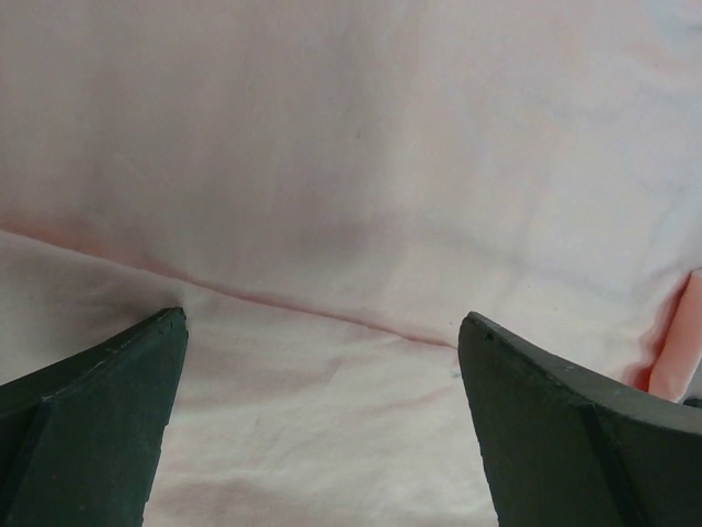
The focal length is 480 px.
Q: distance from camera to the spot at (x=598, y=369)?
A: ~0.313 metres.
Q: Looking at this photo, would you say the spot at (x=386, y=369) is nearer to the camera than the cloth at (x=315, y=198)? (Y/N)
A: N.
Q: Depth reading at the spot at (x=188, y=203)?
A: ~0.139 metres.
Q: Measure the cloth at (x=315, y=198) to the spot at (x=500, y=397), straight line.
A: ~0.087 metres.
